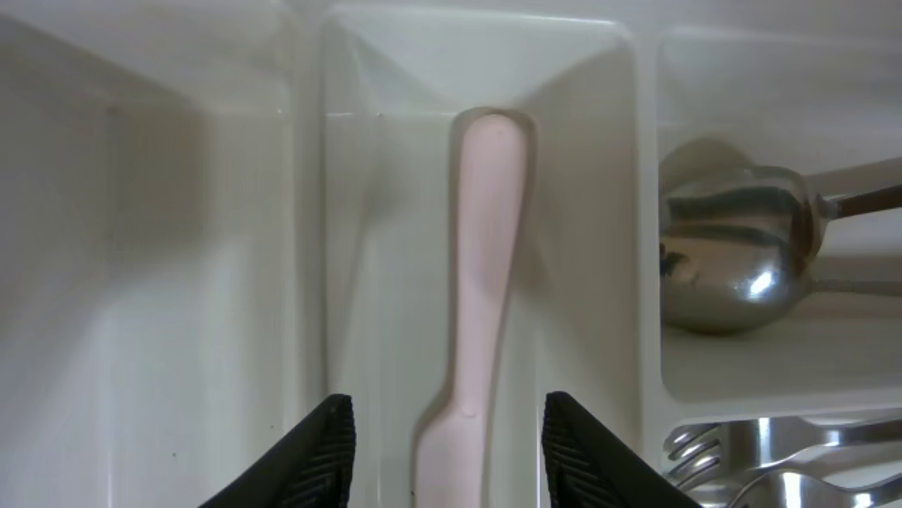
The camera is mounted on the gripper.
Question: From the tips of the fingers, how far is it to the thin metal handle at pixel (850, 209), in m? Leave out the unit.
Answer: 0.172

